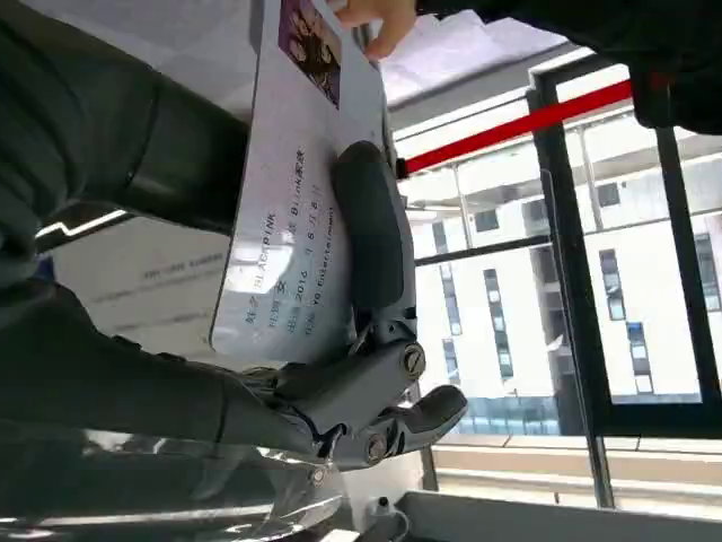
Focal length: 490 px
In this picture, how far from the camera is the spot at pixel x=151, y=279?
The depth is 3.97 m.
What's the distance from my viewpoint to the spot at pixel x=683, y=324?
I'd estimate 3.05 m.
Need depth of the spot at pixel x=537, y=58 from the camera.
Somewhere near 3.15 m.
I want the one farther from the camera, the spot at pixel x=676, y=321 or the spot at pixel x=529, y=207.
The spot at pixel x=529, y=207, by depth.
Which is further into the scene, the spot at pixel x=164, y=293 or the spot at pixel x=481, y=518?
It would be the spot at pixel x=164, y=293.
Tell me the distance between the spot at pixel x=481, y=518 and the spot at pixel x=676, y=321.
Around 1.82 m.
